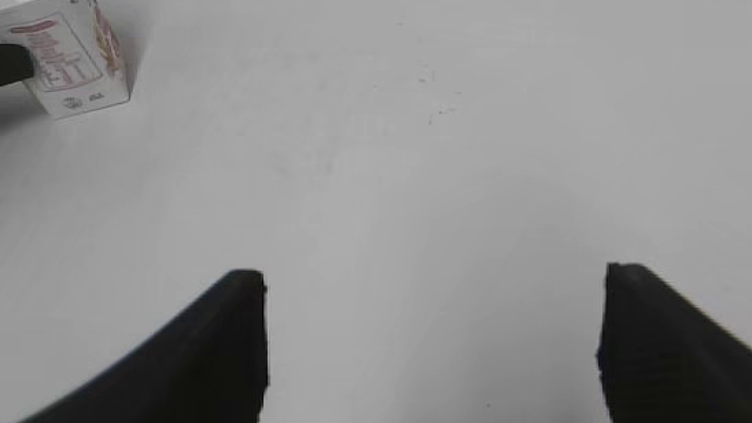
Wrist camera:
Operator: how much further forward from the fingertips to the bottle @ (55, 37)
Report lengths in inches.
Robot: Around 11.7 inches.
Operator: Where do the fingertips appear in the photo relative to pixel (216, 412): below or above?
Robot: Above.
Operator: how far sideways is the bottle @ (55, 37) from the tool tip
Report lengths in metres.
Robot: Left by 0.214 metres.
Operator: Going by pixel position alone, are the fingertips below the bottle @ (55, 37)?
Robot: Yes.
